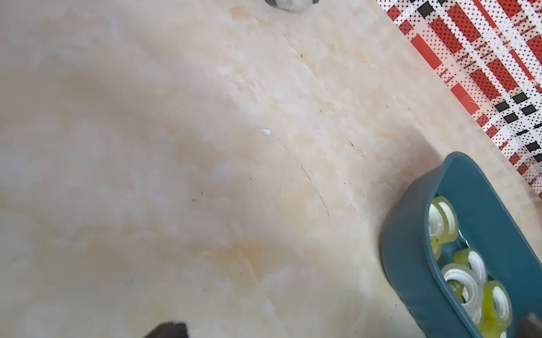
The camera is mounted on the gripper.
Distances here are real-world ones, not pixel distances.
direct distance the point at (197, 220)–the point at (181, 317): 0.054 metres
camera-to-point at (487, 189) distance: 0.359 metres
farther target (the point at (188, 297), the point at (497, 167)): the point at (497, 167)
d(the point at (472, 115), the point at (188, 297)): 0.580 metres
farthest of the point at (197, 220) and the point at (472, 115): the point at (472, 115)
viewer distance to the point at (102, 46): 0.253 metres
